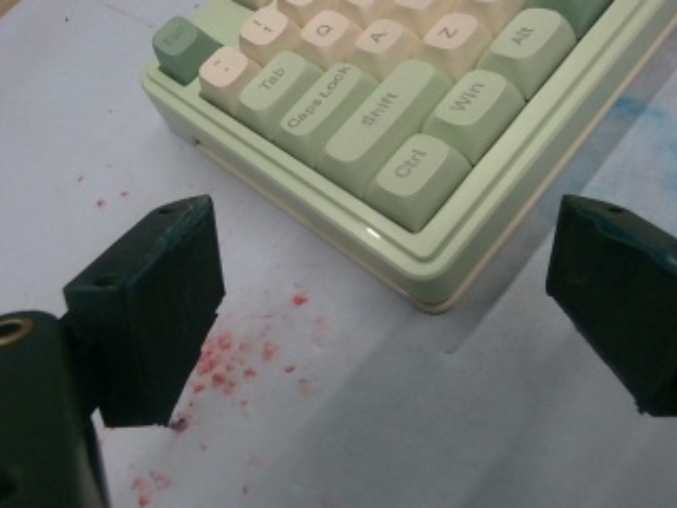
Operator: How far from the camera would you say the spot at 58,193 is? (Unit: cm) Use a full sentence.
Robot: From the lens, the spot at 58,193 is about 21.1 cm away.
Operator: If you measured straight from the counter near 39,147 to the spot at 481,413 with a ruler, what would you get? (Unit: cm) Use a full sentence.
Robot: Between the counter near 39,147 and the spot at 481,413, the distance is 24.0 cm.
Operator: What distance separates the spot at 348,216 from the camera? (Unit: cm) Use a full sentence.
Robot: In this image, the depth of the spot at 348,216 is roughly 12.1 cm.
